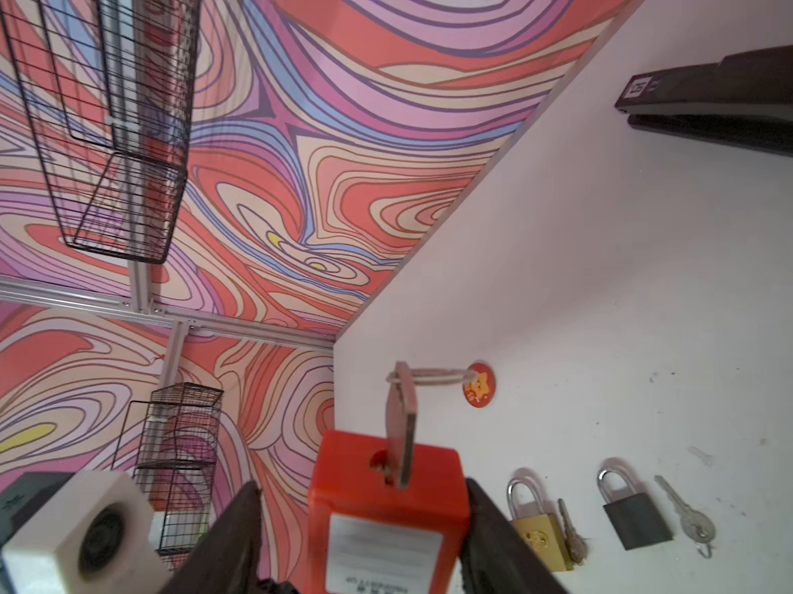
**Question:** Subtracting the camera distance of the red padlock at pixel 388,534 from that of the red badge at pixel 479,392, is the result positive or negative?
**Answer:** Positive.

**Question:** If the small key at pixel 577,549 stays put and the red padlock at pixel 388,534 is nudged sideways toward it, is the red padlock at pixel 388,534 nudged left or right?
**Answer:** Right.

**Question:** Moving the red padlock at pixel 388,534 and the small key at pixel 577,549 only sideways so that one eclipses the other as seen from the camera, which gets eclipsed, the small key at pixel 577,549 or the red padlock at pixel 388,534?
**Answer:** The small key.

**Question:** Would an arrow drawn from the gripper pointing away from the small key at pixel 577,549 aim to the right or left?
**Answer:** Left.

